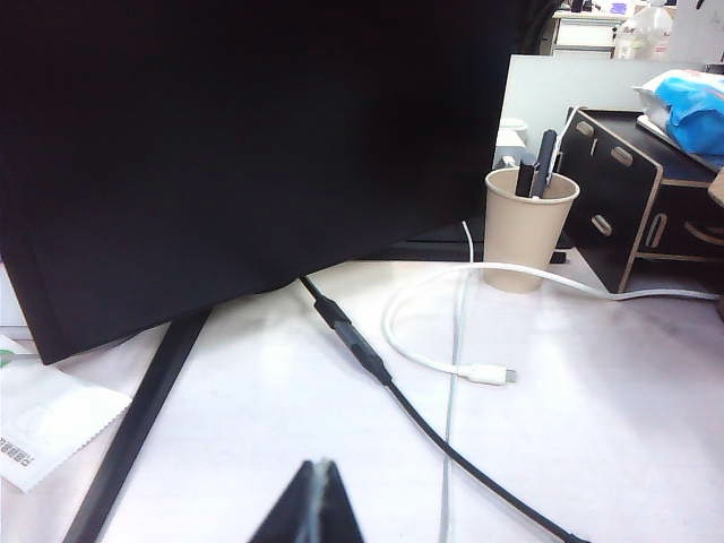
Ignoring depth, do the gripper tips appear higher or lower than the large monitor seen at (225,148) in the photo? Lower
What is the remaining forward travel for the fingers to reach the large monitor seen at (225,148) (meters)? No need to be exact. 0.23 m
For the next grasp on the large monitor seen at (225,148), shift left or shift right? Left
